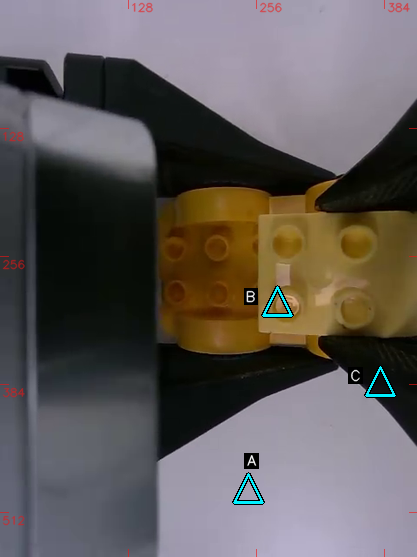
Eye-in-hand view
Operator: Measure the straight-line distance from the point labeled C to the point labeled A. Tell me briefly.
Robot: roughly 10.9 cm
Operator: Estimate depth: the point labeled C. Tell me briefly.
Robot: I'd estimate 6.1 cm.
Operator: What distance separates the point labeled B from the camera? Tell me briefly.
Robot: Maybe 9.0 cm.
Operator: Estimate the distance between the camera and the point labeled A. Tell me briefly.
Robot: 14.3 cm or so.
